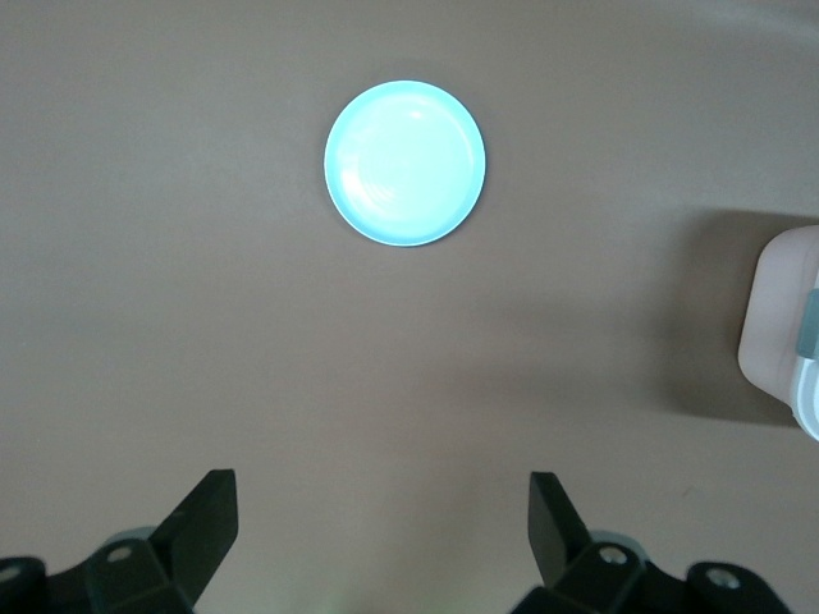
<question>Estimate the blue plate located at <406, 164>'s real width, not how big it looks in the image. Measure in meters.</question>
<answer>Just about 0.187 meters.</answer>
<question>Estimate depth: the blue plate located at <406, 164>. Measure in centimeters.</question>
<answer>Roughly 58.6 centimeters.</answer>
